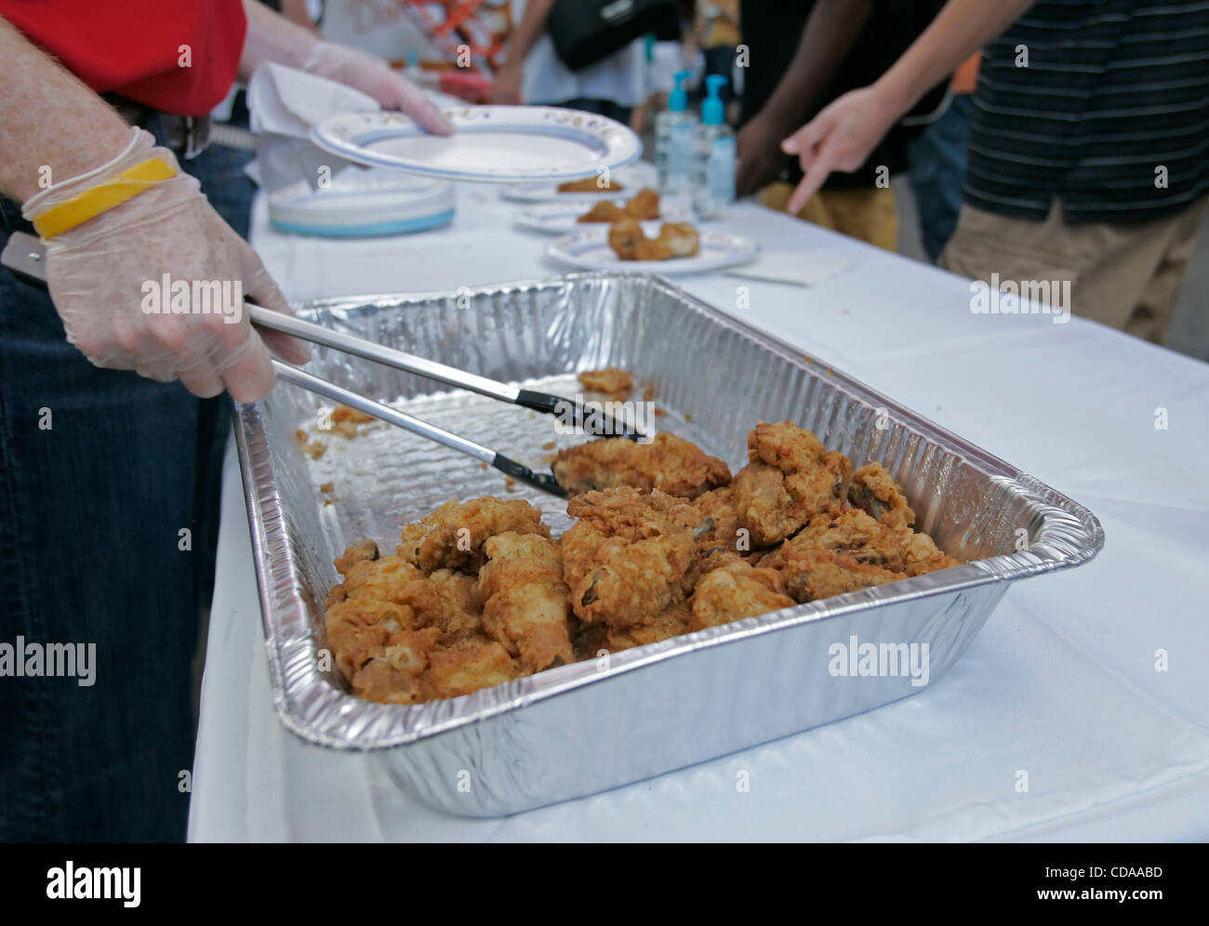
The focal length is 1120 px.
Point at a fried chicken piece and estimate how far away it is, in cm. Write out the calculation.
Location: (871, 542)
Opposite edges: (804, 527), (959, 561)
Size in pixels = √((959 − 804)² + (561 − 527)²) = 159 px
Actual size ≈ 8.2 cm
Distance from the camera = focal length × actual size ÷ size in pixels = 1120 × 8.2 ÷ 159 = 57.8 cm
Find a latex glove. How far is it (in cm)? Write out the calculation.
Location: (138, 268)
Opposite edges: (53, 185), (269, 389)
Size in pixels = √((269 − 53)² + (389 − 185)²) = 297 px
Actual size ≈ 15.9 cm
Distance from the camera = focal length × actual size ÷ size in pixels = 1120 × 15.9 ÷ 297 = 60.0 cm
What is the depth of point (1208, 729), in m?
0.519
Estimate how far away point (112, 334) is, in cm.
59.8
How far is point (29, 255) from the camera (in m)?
0.622
